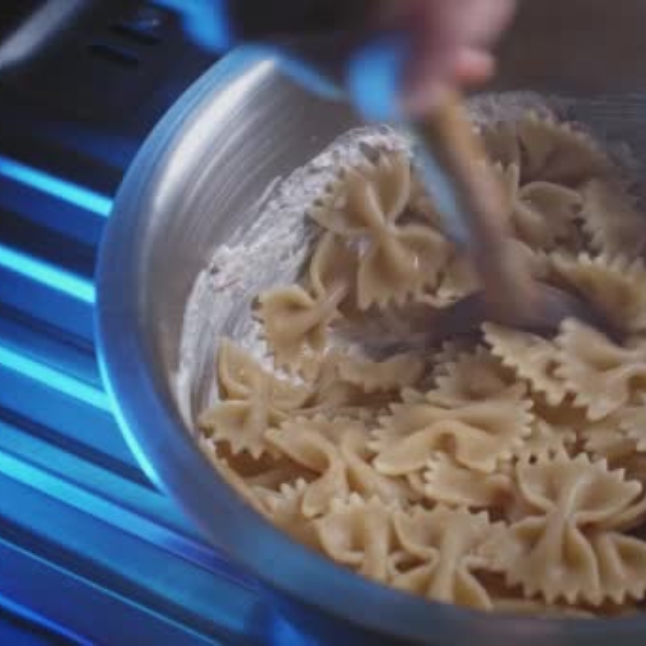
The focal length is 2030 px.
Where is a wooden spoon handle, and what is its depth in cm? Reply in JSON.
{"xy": [476, 210], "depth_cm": 49.8}
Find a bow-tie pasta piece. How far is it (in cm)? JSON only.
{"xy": [578, 535], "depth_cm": 52.6}
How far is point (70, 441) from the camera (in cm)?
56.3
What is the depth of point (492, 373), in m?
0.572
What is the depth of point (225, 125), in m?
0.538
